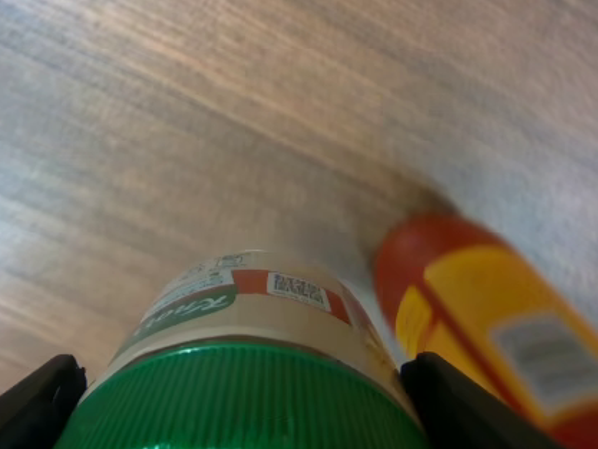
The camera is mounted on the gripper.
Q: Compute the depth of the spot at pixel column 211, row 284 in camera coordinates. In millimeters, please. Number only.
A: 93
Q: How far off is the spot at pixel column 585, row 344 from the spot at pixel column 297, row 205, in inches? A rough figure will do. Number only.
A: 5
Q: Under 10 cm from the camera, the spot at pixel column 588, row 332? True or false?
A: False.
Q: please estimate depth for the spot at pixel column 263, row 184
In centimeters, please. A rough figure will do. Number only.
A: 22
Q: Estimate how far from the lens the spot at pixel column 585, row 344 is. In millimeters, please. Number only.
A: 143
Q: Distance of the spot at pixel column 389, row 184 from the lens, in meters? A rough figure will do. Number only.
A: 0.22
